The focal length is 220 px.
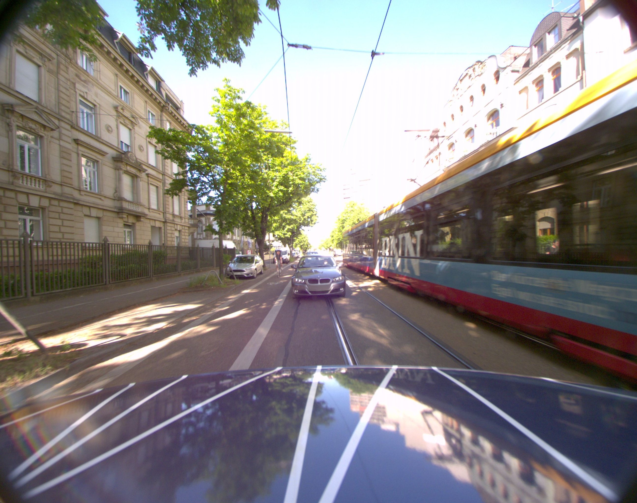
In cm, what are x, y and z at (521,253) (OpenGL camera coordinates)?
(280, 1, -310)

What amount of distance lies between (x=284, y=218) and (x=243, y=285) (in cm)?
2772

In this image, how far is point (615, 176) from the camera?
135 inches

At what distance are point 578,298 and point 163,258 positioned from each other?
15929mm

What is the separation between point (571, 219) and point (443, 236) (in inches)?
98.2

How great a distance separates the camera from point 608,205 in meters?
4.12

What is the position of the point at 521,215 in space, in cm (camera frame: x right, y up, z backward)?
(286, 54, -317)

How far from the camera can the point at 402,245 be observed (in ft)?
23.9

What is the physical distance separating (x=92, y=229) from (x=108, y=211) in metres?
1.63

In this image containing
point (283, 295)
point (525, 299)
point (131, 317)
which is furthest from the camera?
point (283, 295)

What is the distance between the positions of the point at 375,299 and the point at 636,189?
560 cm

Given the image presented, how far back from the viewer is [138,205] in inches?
717

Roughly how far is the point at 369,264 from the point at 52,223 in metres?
17.4

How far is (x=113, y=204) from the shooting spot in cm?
1639

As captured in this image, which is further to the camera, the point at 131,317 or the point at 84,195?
the point at 84,195

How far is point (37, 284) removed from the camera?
284 inches

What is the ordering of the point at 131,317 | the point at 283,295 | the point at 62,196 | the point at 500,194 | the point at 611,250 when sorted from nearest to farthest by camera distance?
the point at 500,194 → the point at 611,250 → the point at 131,317 → the point at 283,295 → the point at 62,196

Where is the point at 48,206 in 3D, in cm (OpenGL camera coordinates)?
(-1473, 259, -1216)

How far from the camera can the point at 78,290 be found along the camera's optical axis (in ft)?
28.6

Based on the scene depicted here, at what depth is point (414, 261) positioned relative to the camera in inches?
257

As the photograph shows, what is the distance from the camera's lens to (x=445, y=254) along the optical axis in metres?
4.87

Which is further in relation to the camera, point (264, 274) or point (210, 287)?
point (264, 274)

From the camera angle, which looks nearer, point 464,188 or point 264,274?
point 464,188
